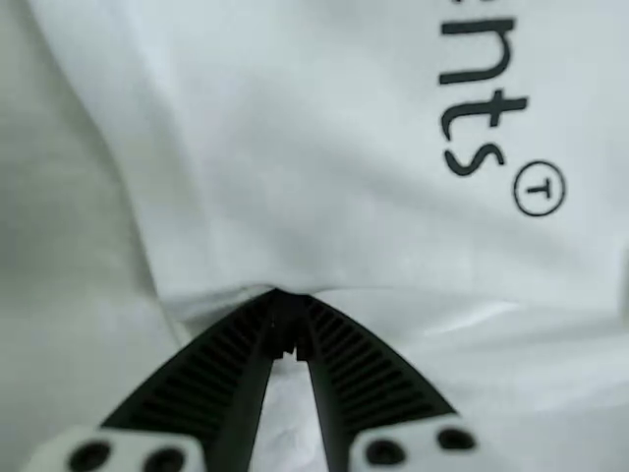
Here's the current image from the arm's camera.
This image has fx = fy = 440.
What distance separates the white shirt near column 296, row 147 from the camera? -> 12.9 centimetres
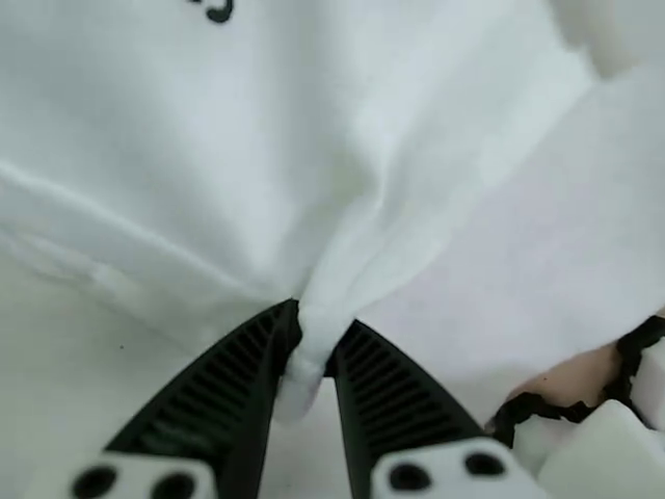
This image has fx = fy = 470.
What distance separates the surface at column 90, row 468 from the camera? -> 7.3 centimetres
